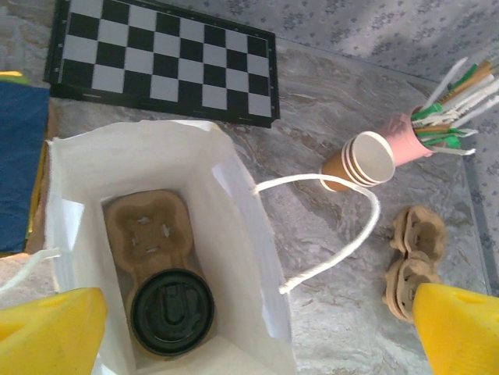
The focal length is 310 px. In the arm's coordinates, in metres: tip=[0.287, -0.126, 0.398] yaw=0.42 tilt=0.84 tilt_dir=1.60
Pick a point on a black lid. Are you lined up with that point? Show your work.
Black lid: at (172, 314)
Where the gripper would land if lowered vertically: (163, 291)
Error right in the image ≈ 0.011 m
Error up in the image ≈ -0.022 m
Image right, in the arm's axes = (cos(yaw), sin(yaw)) = (cos(0.42), sin(0.42)) = (0.913, 0.408)
Image up, in the arm's axes = (-sin(yaw), cos(yaw)) = (-0.408, 0.913)
Move = error right · image right + error up · image up = 0.011 · (0.913, 0.408) + (-0.022) · (-0.408, 0.913) = (0.019, -0.016) m
Goal = tip + move = (0.287, -0.126) + (0.019, -0.016) = (0.306, -0.142) m
Distance to move = √(0.019² + (-0.016)²) = 0.025 m
Lined up (within 0.02 m)? 0.025 ≥ 0.02, so no
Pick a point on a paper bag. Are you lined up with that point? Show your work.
Paper bag: at (188, 158)
Where the gripper would land if lowered vertically: (163, 291)
Error right in the image ≈ 0.008 m
Error up in the image ≈ 0.131 m
Image right, in the arm's axes = (cos(yaw), sin(yaw)) = (cos(0.42), sin(0.42)) = (0.913, 0.408)
Image up, in the arm's axes = (-sin(yaw), cos(yaw)) = (-0.408, 0.913)
Move = error right · image right + error up · image up = 0.008 · (0.913, 0.408) + 0.131 · (-0.408, 0.913) = (-0.046, 0.123) m
Goal = tip + move = (0.287, -0.126) + (-0.046, 0.123) = (0.241, -0.003) m
Distance to move = √((-0.046)² + 0.123²) = 0.131 m
Lined up (within 0.02 m)? 0.131 ≥ 0.02, so no
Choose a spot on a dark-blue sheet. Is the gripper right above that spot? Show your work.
Dark-blue sheet: at (23, 103)
Where the gripper would land if lowered vertically: (163, 291)
Error right in the image ≈ -0.180 m
Error up in the image ≈ 0.220 m
Image right, in the arm's axes = (cos(yaw), sin(yaw)) = (cos(0.42), sin(0.42)) = (0.913, 0.408)
Image up, in the arm's axes = (-sin(yaw), cos(yaw)) = (-0.408, 0.913)
Move = error right · image right + error up · image up = -0.180 · (0.913, 0.408) + 0.220 · (-0.408, 0.913) = (-0.254, 0.127) m
Goal = tip + move = (0.287, -0.126) + (-0.254, 0.127) = (0.033, 0.001) m
Distance to move = √((-0.254)² + 0.127²) = 0.284 m
Lined up (within 0.02 m)? 0.284 ≥ 0.02, so no
